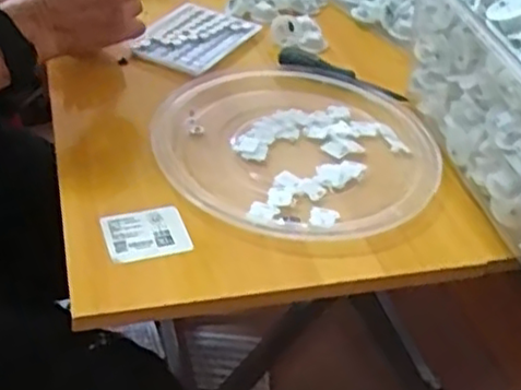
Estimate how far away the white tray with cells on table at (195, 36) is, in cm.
76.5
